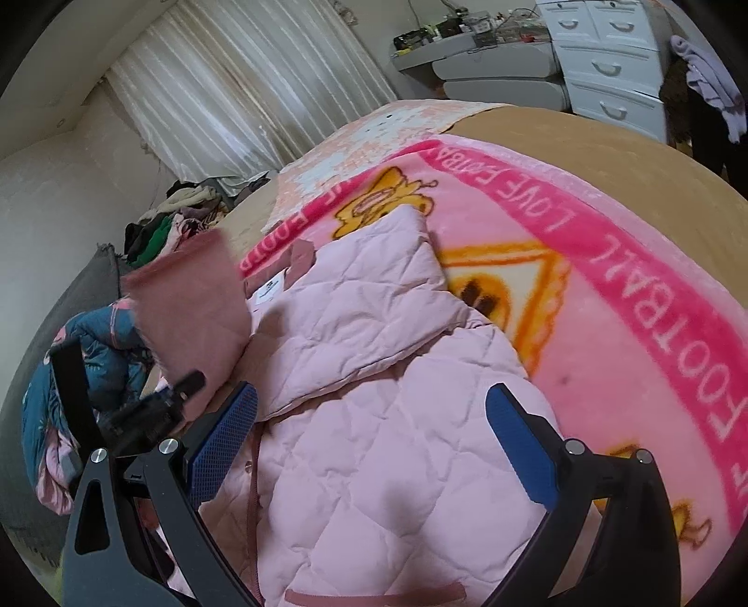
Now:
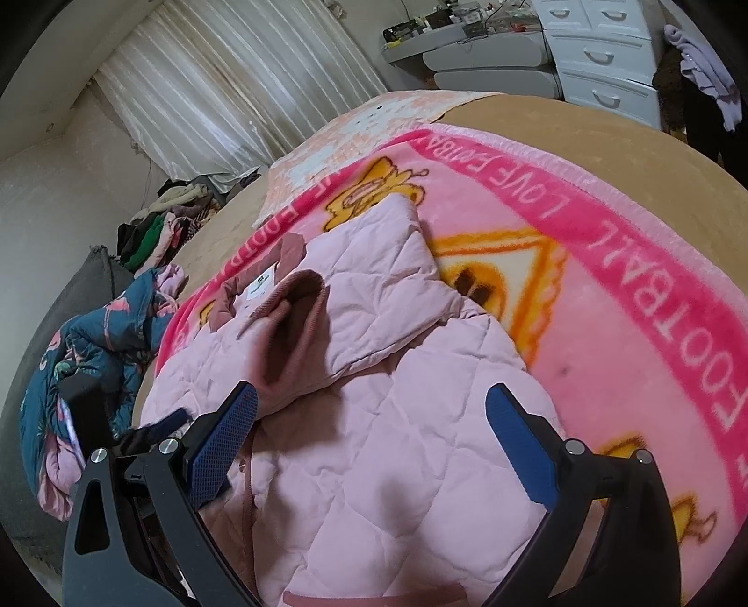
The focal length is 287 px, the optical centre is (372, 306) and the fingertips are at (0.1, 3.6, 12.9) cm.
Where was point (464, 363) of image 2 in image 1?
[469, 370]
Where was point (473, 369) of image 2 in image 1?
[477, 377]
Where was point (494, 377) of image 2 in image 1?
[496, 381]
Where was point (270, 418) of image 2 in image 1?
[277, 420]
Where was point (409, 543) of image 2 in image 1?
[412, 543]
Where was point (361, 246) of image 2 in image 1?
[371, 255]
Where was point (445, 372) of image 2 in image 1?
[450, 379]
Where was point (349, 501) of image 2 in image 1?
[354, 502]
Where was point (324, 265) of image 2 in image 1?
[334, 273]
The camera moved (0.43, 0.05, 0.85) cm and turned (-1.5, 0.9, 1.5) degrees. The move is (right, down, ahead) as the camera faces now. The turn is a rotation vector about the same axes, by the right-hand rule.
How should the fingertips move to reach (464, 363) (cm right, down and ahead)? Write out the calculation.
In image 1: (469, 370)
Lens distortion: small
Without the rotation = (469, 370) rotated by (1.5, -0.9, -1.5) degrees = (465, 359)
Disparity in y = 359 − 363 = -4 px, too small to triangulate
Depth ≈ 19.0 cm
Right of the camera ≈ 6.4 cm
Down from the camera ≈ 3.9 cm
From the fingertips = (right, down, depth) − fingertips = (6.4, 3.9, 19.0) − (0.1, 3.6, 12.9) = (6.3, 0.3, 6.1) cm
Would closing now pinch that exact spot? no
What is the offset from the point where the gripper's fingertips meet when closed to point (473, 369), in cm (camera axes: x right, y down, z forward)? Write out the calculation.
In image 1: (477, 377)
Lens distortion: small
Without the rotation = (477, 377) rotated by (1.5, -0.9, -1.5) degrees = (473, 366)
Disparity in y = 366 − 369 = -3 px, too small to triangulate
Depth ≈ 18.4 cm
Right of the camera ≈ 6.9 cm
Down from the camera ≈ 4.3 cm
From the fingertips = (right, down, depth) − fingertips = (6.9, 4.3, 18.4) − (0.1, 3.6, 12.9) = (6.8, 0.7, 5.5) cm
Would closing now pinch that exact spot? no
